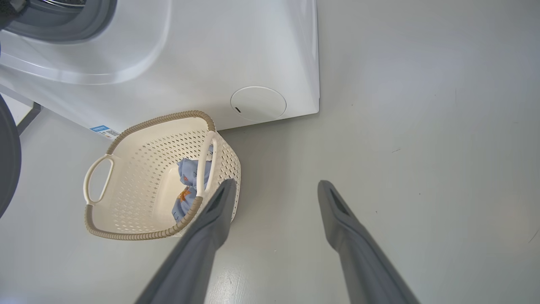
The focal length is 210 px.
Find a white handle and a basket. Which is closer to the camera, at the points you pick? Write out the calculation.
White handle: at (201, 165), depth ≈ 28.7 cm
Basket: at (128, 215), depth ≈ 44.3 cm
Depths: 28.7 < 44.3
Closer: white handle
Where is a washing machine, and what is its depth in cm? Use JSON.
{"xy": [120, 62], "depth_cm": 33.4}
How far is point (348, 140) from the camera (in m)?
0.386
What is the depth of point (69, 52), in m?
0.319
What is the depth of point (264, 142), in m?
0.457
